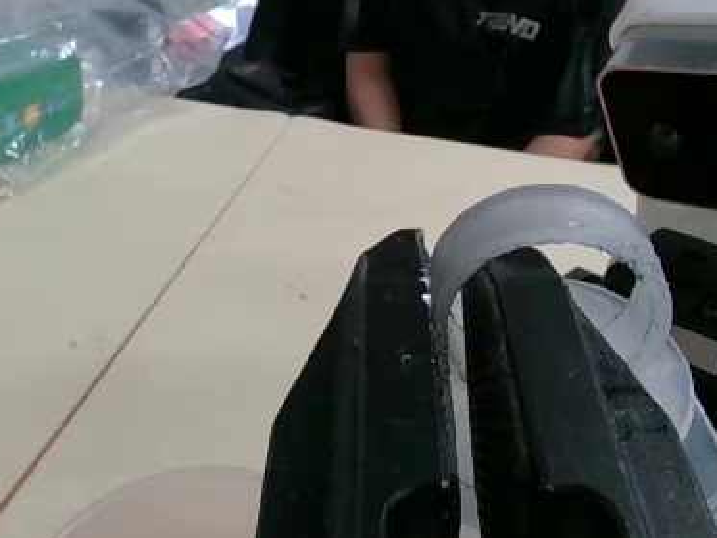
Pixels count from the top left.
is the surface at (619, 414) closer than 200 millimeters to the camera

yes

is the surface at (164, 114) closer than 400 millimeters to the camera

no

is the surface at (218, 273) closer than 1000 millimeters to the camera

yes

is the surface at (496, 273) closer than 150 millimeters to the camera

yes

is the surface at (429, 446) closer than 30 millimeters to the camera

no

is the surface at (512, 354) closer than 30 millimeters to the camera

no

